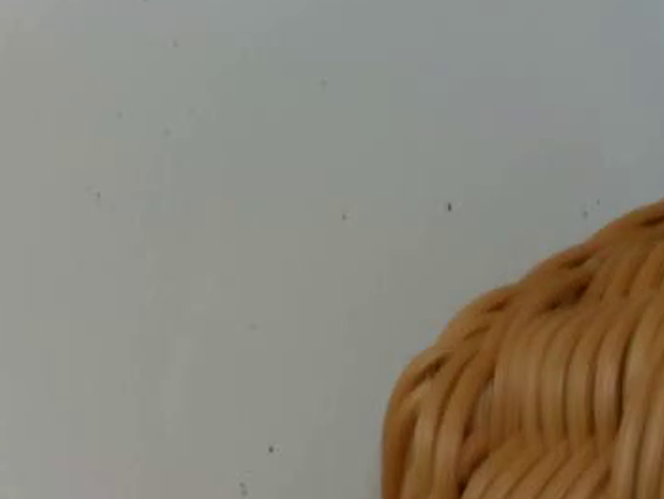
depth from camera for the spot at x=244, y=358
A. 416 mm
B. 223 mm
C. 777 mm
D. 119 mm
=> B
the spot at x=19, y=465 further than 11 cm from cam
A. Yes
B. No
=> A
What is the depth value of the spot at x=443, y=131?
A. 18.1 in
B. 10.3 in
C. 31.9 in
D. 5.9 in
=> B
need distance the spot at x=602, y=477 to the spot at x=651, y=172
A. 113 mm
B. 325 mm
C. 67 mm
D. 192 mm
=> D
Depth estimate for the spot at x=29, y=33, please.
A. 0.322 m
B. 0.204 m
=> B
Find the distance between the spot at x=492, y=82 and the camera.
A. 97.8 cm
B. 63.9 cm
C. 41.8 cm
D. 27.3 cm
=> D
